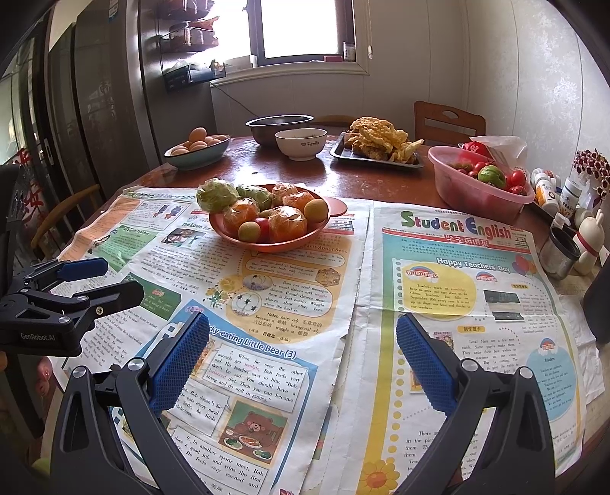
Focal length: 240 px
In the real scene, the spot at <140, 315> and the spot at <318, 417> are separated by 19.3 cm, point to point.
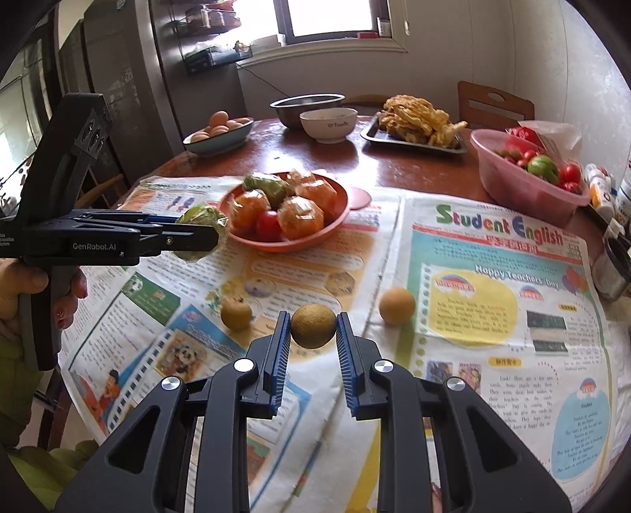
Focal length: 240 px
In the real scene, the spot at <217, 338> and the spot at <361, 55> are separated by 133.3 cm, point to point.
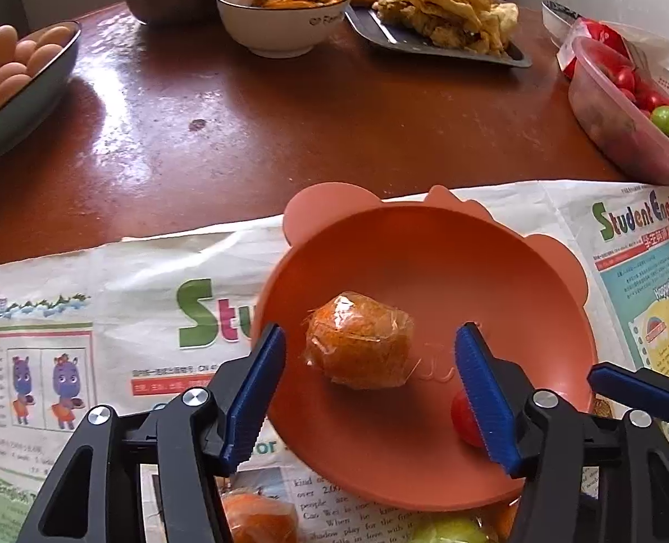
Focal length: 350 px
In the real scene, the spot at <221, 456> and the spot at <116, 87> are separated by 30.0 cm, point to point.
